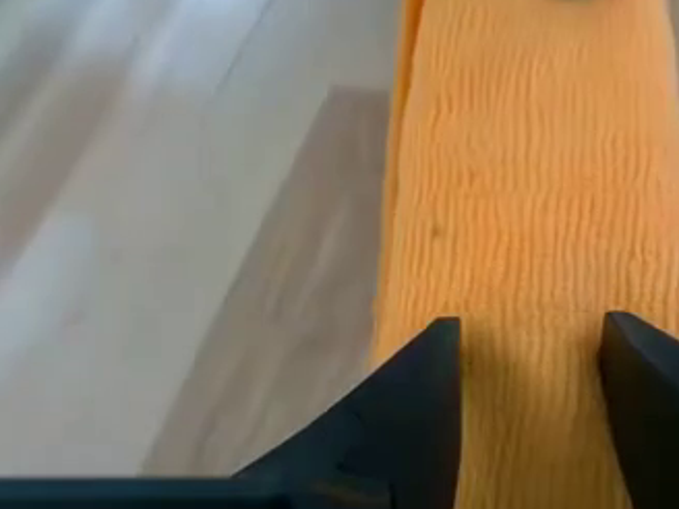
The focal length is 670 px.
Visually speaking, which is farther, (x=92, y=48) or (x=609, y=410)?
(x=92, y=48)

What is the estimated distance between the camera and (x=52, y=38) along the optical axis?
317 millimetres

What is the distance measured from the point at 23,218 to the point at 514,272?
209 mm

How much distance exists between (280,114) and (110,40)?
0.11 m

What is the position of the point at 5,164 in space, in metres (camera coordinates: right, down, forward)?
(-0.128, -0.036, 0.288)

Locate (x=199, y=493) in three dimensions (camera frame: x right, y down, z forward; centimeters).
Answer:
(-0.7, 1.3, 3.8)

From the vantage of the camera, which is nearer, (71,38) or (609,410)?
(609,410)

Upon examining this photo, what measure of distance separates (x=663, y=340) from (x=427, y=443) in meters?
0.04

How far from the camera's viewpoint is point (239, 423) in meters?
0.18

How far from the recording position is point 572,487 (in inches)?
3.85

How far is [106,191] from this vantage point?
25.1 centimetres

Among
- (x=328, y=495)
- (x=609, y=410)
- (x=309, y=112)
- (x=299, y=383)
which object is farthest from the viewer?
(x=309, y=112)

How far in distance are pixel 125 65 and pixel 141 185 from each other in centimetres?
6.7

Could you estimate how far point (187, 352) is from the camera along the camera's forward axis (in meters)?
0.20

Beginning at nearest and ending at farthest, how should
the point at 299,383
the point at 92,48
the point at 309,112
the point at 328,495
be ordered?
1. the point at 328,495
2. the point at 299,383
3. the point at 309,112
4. the point at 92,48

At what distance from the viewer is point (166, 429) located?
192 millimetres

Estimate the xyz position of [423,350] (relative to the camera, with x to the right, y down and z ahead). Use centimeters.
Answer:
(1.2, 1.3, 9.0)

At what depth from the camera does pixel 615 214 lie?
0.11 metres

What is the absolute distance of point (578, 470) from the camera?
98mm

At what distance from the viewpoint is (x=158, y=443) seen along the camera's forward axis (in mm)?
191

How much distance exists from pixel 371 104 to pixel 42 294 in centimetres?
12.6

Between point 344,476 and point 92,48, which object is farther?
point 92,48

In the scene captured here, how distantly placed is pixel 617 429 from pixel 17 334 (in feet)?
0.67
